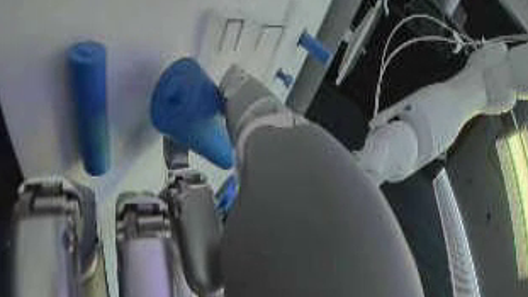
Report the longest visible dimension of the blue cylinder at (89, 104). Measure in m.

0.05

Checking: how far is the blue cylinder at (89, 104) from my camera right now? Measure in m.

0.07

